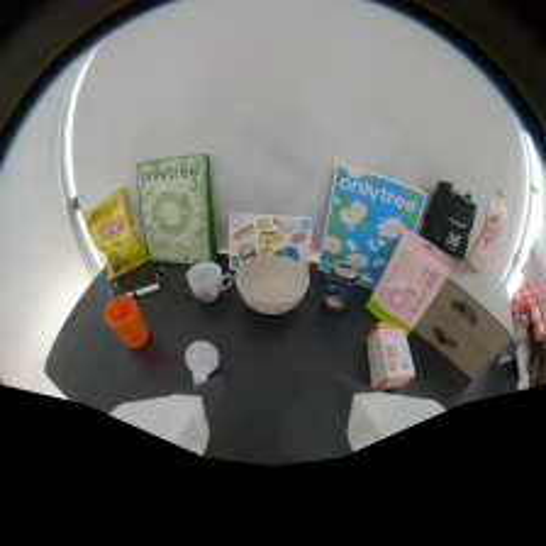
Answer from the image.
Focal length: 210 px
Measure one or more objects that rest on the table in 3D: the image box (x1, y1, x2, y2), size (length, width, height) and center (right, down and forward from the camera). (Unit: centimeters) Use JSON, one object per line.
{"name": "orange and white box", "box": [366, 322, 414, 390], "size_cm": [11.6, 7.0, 6.2], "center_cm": [20.9, 15.9, 32.6]}
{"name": "orange cup", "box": [105, 295, 149, 349], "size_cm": [8.6, 7.7, 9.1], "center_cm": [-28.5, 9.9, 33.4]}
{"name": "white mug", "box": [188, 263, 232, 302], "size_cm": [10.2, 7.8, 6.9], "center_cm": [-13.3, 2.1, 46.0]}
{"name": "beige bowl", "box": [236, 256, 310, 314], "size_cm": [15.1, 14.4, 7.4], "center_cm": [0.3, 3.6, 44.9]}

